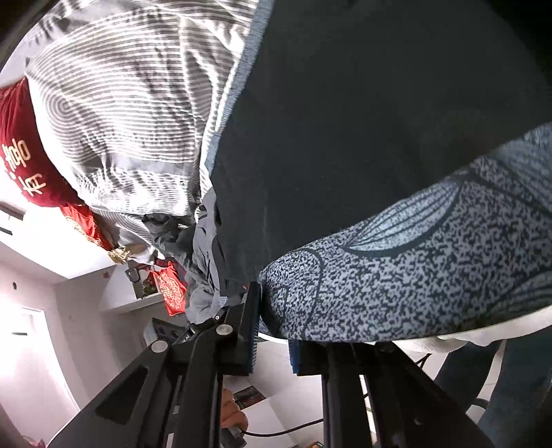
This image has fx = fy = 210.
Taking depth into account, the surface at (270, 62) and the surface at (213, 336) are 25.4 cm apart.
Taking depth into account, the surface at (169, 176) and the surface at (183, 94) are 27.0 cm apart.
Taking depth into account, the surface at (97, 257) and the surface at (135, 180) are 164.4 cm apart.
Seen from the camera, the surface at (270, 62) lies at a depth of 17.9 cm.
